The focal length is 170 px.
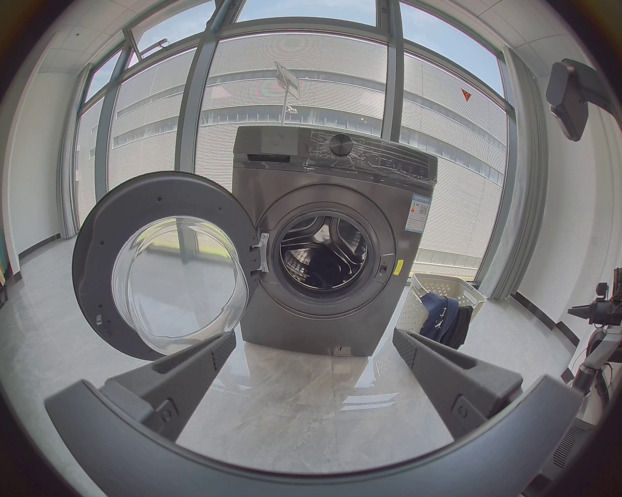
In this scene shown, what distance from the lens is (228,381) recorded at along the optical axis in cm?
49.2

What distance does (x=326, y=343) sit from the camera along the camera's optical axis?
633 millimetres

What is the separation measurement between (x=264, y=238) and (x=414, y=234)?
456 mm

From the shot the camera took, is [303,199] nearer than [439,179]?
Yes

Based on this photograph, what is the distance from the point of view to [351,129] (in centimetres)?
100.5

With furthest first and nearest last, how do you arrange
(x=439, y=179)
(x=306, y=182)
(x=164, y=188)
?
1. (x=439, y=179)
2. (x=306, y=182)
3. (x=164, y=188)

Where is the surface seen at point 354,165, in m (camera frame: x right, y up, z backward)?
(0.114, 0.214, -0.400)

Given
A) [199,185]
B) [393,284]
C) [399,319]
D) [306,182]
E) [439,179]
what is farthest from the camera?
[439,179]

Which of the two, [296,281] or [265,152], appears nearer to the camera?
[265,152]

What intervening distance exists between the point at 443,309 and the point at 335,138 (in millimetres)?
711

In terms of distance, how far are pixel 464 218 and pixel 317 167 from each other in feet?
5.299

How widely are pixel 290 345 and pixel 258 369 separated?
0.169 m

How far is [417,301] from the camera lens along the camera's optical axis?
0.663 meters

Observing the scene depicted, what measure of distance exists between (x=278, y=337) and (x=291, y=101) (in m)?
1.446

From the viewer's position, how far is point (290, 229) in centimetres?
48.1

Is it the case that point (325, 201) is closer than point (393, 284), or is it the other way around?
point (325, 201)

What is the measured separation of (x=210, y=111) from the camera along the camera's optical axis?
3.159 ft

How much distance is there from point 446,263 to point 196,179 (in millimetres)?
1920

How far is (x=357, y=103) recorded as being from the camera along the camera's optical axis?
0.935 meters

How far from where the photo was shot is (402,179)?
40.3cm

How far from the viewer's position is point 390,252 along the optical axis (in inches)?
19.32

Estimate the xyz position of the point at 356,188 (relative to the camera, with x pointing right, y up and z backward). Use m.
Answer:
(0.123, 0.162, -0.427)

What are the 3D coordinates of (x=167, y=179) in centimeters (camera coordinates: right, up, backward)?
(-25.5, 12.4, -23.1)
